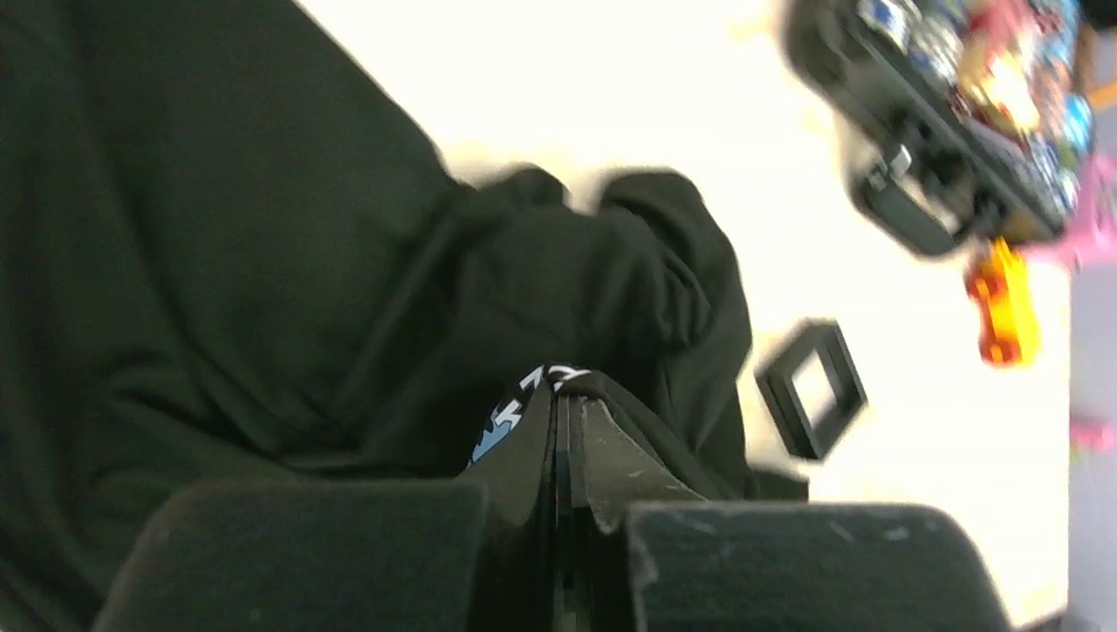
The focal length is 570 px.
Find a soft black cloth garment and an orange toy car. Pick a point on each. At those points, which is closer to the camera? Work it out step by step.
Soft black cloth garment: at (281, 302), depth ≈ 19.5 cm
Orange toy car: at (999, 289), depth ≈ 49.6 cm
Compare the depths: 19.5 < 49.6
Closer: soft black cloth garment
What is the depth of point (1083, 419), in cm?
65.7
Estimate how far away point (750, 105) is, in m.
0.366
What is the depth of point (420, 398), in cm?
21.7
